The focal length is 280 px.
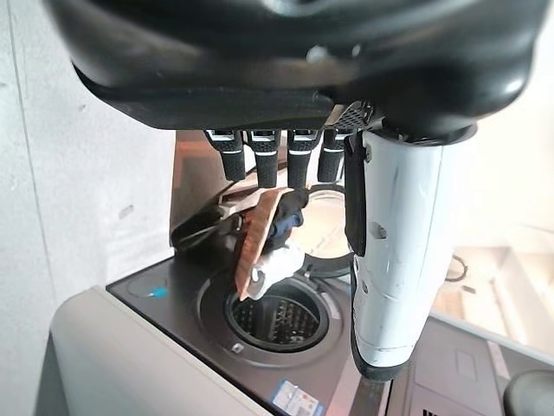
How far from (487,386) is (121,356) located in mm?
819

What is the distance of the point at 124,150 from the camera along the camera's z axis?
2.117ft

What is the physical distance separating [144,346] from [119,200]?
33.3cm

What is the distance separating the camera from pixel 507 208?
1510mm

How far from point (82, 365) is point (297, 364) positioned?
48.0cm

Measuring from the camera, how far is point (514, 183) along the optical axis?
1427 millimetres

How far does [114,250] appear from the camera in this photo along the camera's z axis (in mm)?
709

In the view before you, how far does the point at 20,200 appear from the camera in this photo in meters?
0.516

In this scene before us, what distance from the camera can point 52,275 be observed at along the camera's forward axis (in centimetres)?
60.4

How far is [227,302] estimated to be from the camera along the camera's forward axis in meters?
0.773

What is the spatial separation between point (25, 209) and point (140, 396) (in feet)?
1.374

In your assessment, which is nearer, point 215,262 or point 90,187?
point 90,187

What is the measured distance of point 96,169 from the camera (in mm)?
607

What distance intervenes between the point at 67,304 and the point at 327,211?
0.813 m

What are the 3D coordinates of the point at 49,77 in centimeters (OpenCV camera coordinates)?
(-41.8, -22.4, 50.0)

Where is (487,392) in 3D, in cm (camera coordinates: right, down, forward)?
(46.0, 42.7, 63.4)

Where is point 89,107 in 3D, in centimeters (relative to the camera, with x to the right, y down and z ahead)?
(-39.0, -19.3, 56.4)

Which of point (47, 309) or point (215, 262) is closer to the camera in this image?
point (47, 309)

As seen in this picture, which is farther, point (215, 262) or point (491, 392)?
point (215, 262)

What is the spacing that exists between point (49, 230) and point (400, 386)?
2.662ft

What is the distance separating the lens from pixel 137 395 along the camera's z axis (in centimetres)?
55.1
